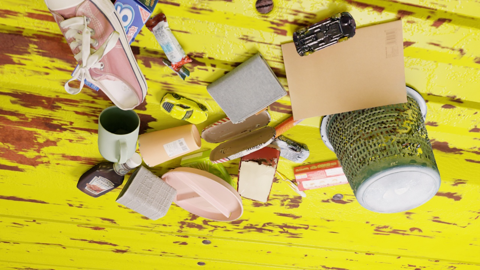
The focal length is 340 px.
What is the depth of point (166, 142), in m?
0.732
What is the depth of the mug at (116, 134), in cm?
73.8
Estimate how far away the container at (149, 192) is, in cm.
86.5
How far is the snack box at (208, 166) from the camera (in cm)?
88.6
